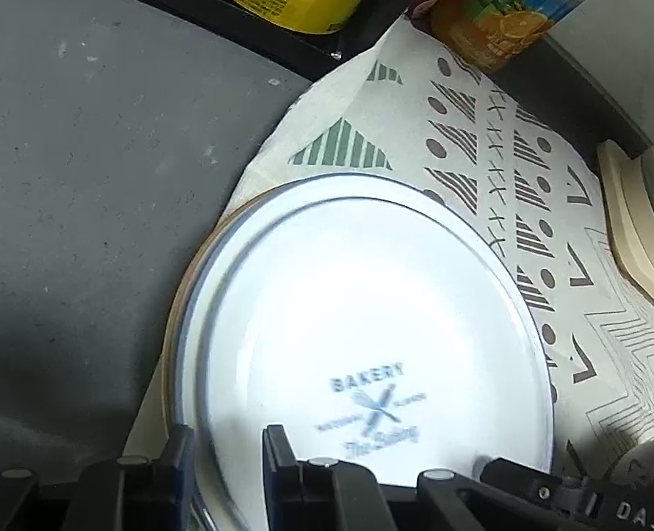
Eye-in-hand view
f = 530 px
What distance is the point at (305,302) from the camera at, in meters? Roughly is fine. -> The point at (305,302) sits about 0.21 meters away.
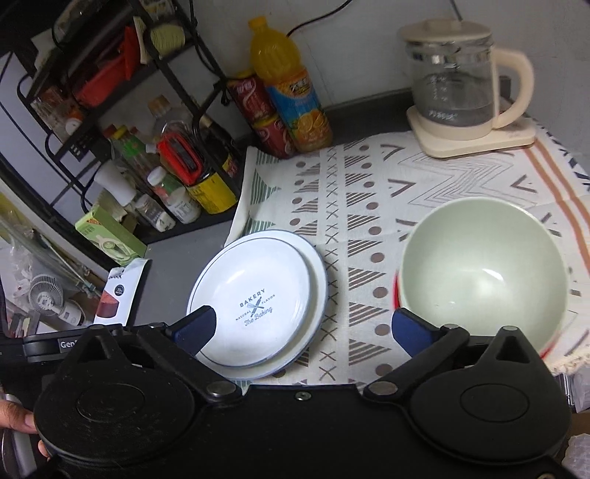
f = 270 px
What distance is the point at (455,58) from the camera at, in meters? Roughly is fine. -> The point at (455,58) sits about 0.26 meters away.
